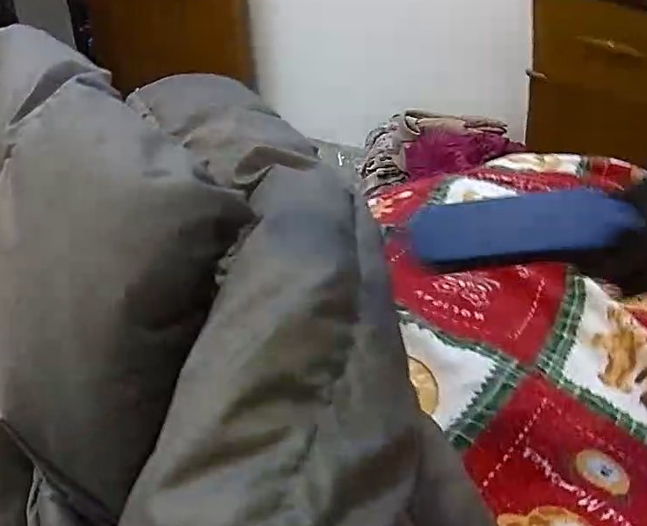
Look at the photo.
Question: Checking: how far is the surface at (466, 119) from my camera right now, in feet? Roughly is fine.
Answer: 4 ft

Question: depth of the surface at (331, 150)
A: 14 ft
B: 6 ft
Answer: B: 6 ft

Question: Who is nearer to the camera, the wooden cabinet at pixel (616, 73) or the surface at (95, 5)?
A: the surface at (95, 5)
B: the wooden cabinet at pixel (616, 73)
Answer: B: the wooden cabinet at pixel (616, 73)

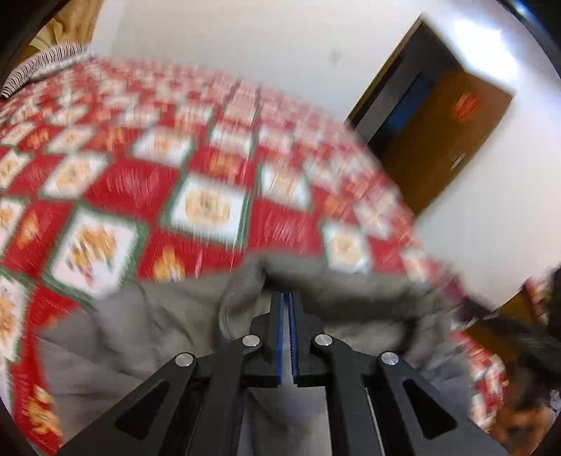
Question: Checking: how far is the brown door at pixel (442, 140) from my camera right now?
A: 5 ft
B: 10 ft
Answer: A: 5 ft

Question: depth of the surface at (335, 105)
A: 10 ft
B: 5 ft
C: 3 ft
D: 1 ft
Answer: B: 5 ft

Question: Who is nearer to the camera, the surface at (175, 198) or the surface at (247, 193)?
A: the surface at (175, 198)
B: the surface at (247, 193)
Answer: A: the surface at (175, 198)

